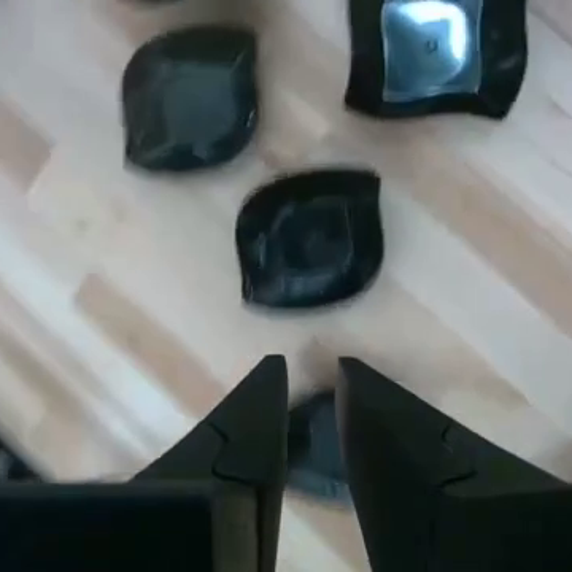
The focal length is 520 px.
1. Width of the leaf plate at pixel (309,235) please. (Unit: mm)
Approx. 89mm
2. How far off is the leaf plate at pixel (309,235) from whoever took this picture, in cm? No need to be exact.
Approx. 31cm
